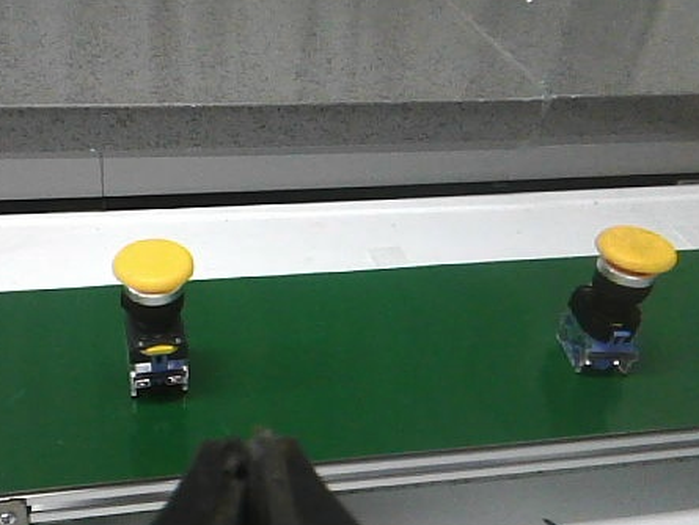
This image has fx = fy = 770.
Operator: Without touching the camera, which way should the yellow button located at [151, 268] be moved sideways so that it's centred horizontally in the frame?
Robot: right
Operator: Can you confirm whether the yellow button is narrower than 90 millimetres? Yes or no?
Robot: yes
